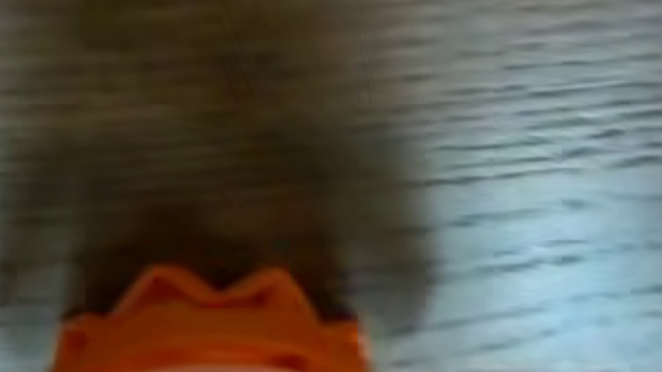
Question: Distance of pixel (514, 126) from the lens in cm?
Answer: 9

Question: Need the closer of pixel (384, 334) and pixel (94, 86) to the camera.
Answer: pixel (94, 86)

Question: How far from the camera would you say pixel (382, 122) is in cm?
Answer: 9

